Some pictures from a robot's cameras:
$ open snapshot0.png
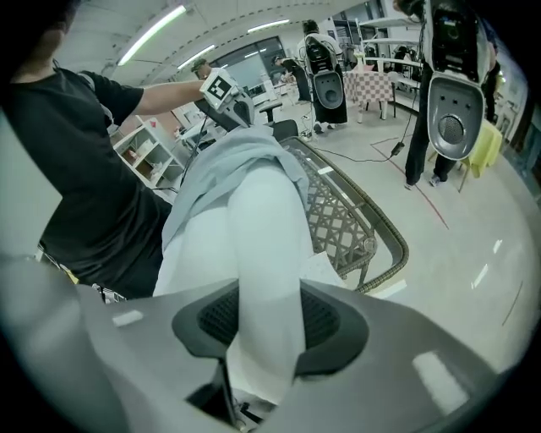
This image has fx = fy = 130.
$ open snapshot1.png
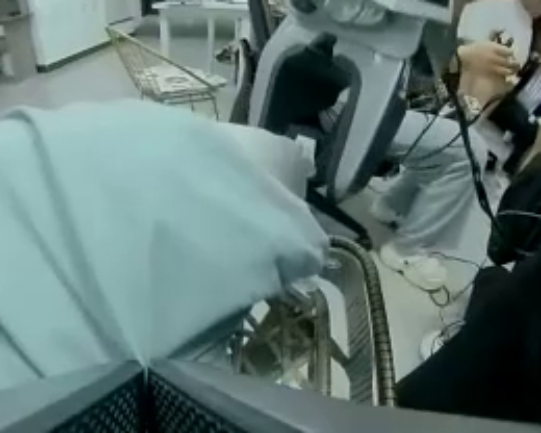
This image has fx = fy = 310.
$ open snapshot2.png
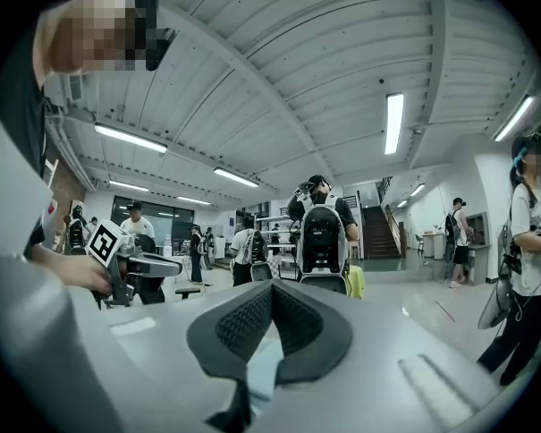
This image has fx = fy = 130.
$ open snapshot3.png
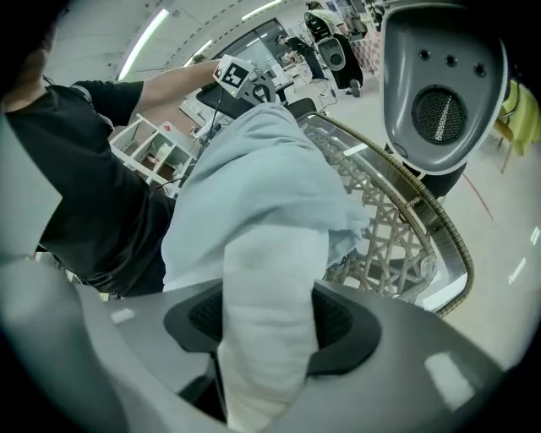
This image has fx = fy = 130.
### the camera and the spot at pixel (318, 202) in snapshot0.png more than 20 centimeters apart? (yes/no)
yes

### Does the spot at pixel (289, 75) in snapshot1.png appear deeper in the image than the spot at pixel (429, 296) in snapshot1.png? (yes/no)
no

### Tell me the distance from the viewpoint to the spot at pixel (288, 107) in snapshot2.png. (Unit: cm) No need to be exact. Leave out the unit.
148

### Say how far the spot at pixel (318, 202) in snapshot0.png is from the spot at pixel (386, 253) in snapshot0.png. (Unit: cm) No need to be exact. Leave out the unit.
20

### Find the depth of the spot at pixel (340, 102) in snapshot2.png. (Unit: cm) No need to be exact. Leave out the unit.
135

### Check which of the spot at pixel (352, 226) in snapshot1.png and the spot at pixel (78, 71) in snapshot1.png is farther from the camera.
spot at pixel (78, 71) in snapshot1.png

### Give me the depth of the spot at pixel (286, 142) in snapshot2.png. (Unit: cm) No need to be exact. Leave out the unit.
226

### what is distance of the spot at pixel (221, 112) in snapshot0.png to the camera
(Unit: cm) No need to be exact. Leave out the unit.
31

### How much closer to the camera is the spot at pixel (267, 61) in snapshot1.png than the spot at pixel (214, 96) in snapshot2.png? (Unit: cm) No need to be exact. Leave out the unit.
108

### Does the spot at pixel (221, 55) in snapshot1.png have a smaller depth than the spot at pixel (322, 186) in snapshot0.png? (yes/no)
no

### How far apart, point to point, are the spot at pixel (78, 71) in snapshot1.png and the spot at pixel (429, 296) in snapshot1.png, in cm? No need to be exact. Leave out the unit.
355

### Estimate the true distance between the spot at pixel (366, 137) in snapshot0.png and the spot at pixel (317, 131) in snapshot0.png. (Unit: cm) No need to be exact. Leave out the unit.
74

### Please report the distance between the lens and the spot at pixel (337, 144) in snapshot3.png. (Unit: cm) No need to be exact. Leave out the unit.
28

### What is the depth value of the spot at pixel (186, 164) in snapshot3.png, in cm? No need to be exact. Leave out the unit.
214

